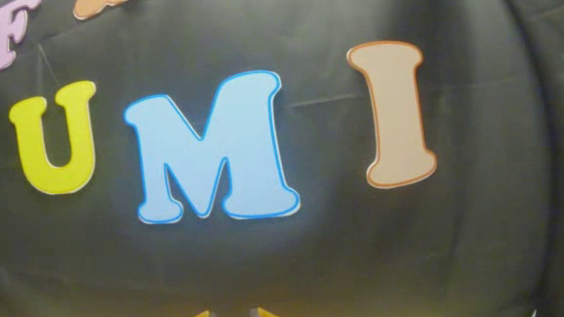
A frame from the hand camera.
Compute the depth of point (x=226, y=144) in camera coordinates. 551 millimetres
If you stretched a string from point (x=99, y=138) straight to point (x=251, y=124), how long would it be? 333 millimetres
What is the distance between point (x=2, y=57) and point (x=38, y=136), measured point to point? 375 millimetres
